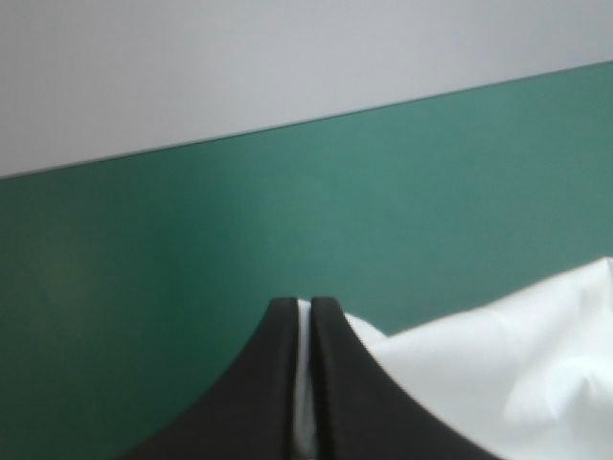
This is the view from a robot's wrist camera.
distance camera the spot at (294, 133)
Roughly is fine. The spot at (294, 133) is at a depth of 44 cm.
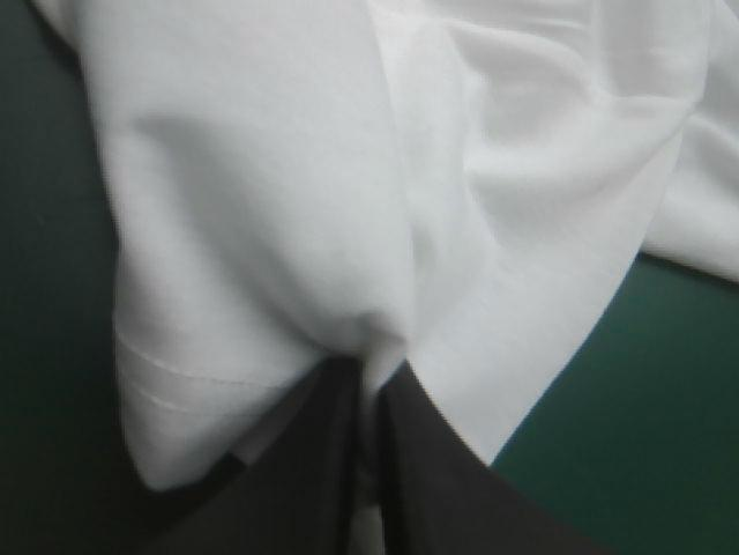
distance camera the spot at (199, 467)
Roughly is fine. The spot at (199, 467) is at a depth of 11 cm.
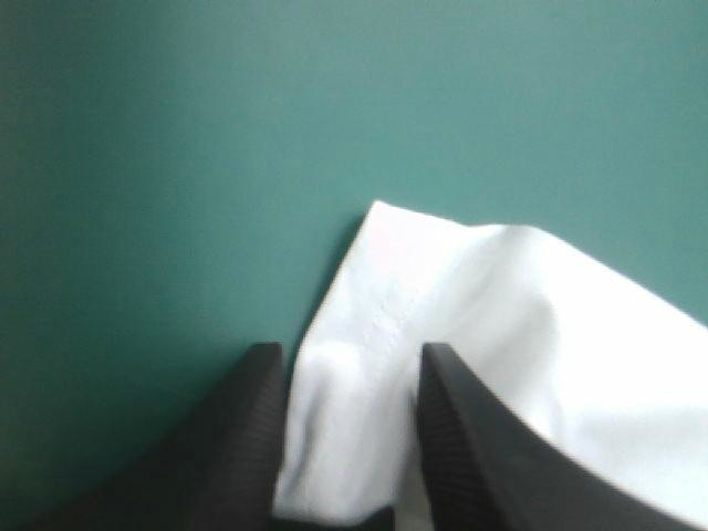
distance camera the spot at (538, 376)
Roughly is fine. The spot at (538, 376) is at a depth of 13 cm.
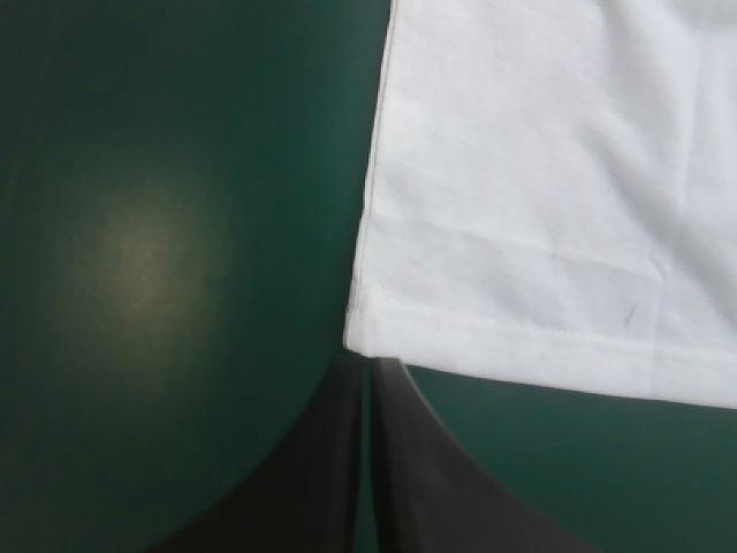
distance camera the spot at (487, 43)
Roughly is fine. The spot at (487, 43) is at a depth of 22 cm.
